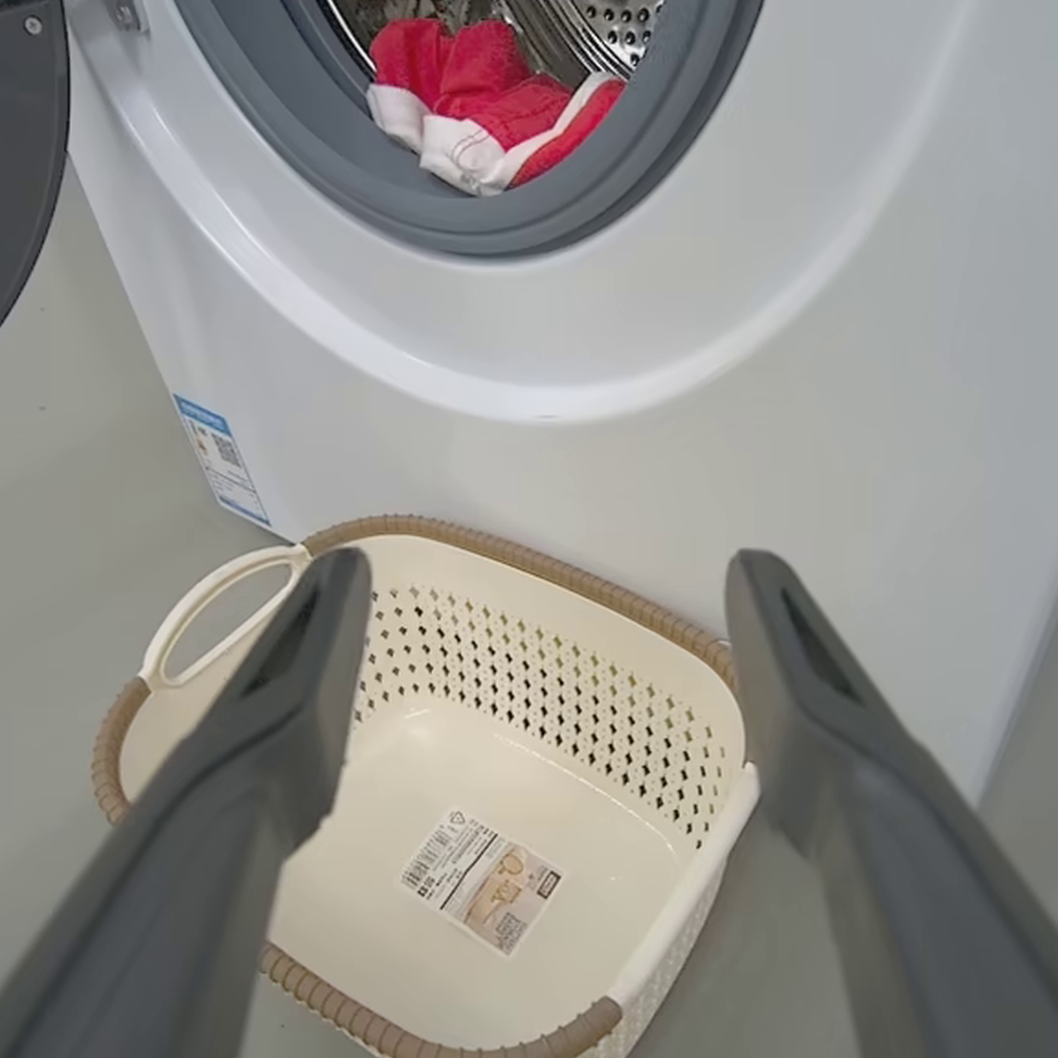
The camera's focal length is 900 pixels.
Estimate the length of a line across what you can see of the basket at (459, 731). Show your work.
True size ≈ 22.7 cm
Endpoints: (300, 999), (560, 562)
Apparent size = √((560 − 300)² + (999 − 562)²) = 508 px
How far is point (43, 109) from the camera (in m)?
0.466
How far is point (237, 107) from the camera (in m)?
0.476
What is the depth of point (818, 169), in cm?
29.9
